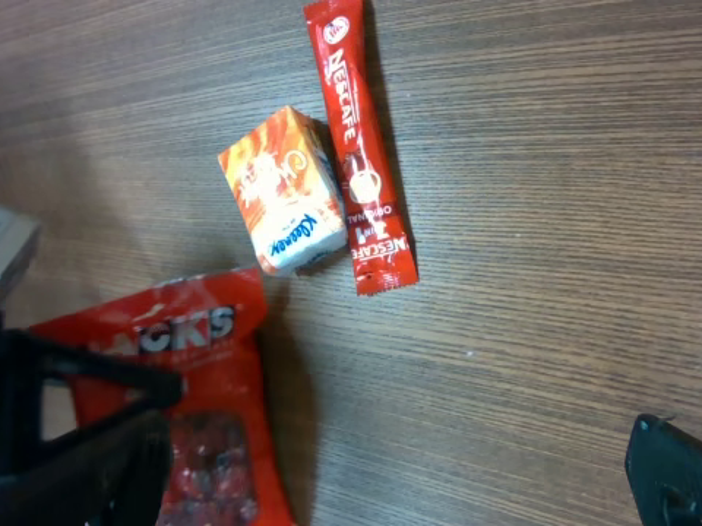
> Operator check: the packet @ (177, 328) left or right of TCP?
left
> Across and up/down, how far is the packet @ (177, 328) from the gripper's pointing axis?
0.118 metres left and 0.064 metres down.
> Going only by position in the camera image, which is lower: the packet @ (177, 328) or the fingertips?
The fingertips.
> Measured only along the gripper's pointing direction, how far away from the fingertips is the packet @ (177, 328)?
0.140 metres forward.
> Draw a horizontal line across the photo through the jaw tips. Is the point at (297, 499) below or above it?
Below.
